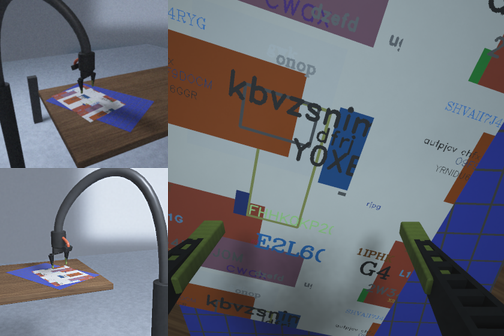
Looking at the spot at pixel (189,86) and the spot at pixel (243,200), the one further back is the spot at pixel (243,200).
Subtracting the depth of the spot at pixel (237,86) from that of the spot at pixel (384,323) gives 8.0 centimetres.
From where the picture was taken, the spot at pixel (225,99) is about 12.6 centimetres away.
The spot at pixel (491,86) is at a depth of 12.2 centimetres.
The z-distance from the camera to the spot at pixel (501,257) is 17.0 centimetres.
